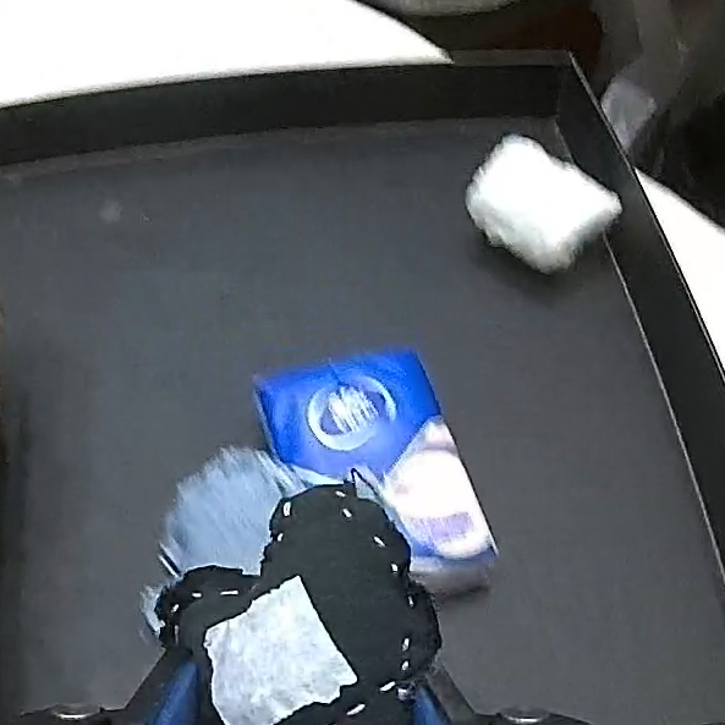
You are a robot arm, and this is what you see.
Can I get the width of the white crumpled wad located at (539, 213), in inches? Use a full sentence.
Width-wise, the white crumpled wad located at (539, 213) comes in at 1.8 in.
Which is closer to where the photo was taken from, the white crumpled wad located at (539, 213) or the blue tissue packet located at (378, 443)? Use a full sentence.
Looking at the white crumpled wad located at (539, 213) and the blue tissue packet located at (378, 443), what sits nearer the lens is the blue tissue packet.
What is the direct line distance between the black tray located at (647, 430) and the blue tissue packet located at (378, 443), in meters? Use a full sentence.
The real-world distance between the black tray located at (647, 430) and the blue tissue packet located at (378, 443) is approximately 0.091 m.
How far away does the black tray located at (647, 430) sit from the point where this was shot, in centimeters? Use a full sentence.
The black tray located at (647, 430) is at a depth of 27.1 cm.
